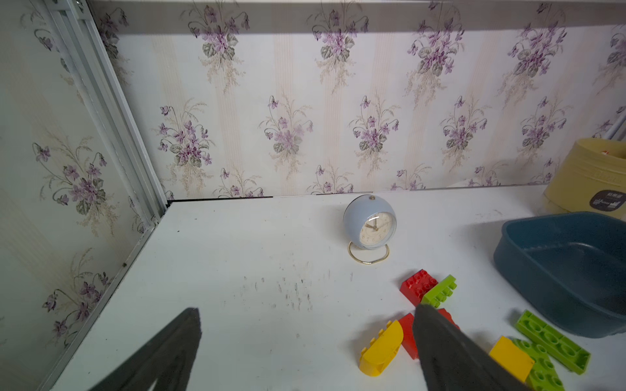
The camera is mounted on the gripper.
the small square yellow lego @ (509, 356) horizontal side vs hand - right
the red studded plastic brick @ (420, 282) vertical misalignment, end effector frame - down by 176 millimeters
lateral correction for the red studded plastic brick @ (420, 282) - right
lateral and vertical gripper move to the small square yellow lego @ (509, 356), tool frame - right by 227 millimeters; down by 175 millimeters
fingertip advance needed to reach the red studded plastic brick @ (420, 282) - 177 millimeters
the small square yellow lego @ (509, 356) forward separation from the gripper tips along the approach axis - 79 millimeters
